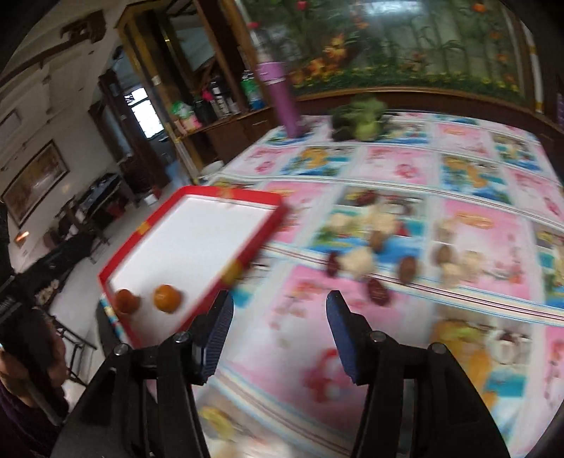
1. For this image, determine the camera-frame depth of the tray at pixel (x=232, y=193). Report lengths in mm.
325 mm
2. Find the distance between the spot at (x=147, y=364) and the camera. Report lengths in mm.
62 mm
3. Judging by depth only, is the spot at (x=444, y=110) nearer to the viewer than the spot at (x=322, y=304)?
no
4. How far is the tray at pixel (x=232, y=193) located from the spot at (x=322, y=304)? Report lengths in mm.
223 mm
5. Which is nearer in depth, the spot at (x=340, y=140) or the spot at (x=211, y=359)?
the spot at (x=211, y=359)
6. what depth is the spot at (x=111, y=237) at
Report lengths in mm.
2589 mm
